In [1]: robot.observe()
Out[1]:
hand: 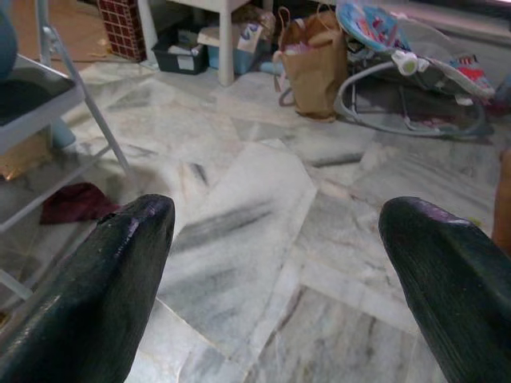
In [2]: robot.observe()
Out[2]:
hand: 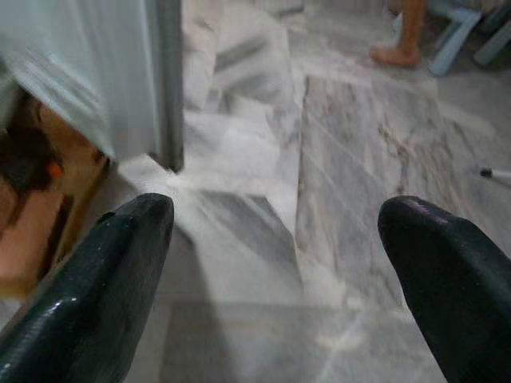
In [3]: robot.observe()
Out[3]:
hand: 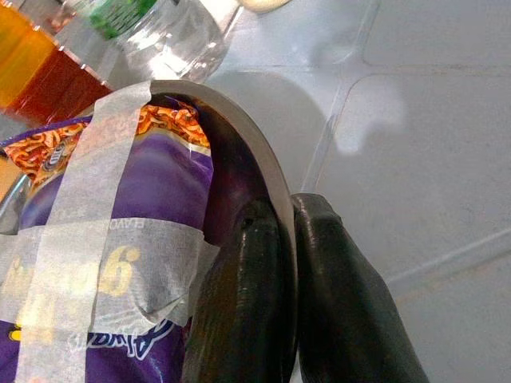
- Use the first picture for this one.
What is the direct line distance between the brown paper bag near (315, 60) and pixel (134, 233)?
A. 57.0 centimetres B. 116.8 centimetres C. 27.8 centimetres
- B
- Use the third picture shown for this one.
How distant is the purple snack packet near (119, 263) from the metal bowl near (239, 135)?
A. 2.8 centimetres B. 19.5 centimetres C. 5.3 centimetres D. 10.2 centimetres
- C
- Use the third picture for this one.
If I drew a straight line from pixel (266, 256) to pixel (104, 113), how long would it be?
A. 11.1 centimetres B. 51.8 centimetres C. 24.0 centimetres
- A
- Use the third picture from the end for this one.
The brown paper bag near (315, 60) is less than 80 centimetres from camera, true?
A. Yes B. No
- B
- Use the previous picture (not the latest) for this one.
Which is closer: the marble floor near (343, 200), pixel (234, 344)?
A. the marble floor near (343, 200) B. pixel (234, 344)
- B
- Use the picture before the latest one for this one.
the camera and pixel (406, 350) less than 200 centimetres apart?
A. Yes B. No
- A
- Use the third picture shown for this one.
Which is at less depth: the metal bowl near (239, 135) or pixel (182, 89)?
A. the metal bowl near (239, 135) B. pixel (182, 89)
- A
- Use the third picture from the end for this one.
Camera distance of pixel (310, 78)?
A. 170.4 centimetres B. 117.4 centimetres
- B
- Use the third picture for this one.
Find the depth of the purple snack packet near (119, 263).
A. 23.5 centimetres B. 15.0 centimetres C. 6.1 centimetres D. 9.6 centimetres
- D
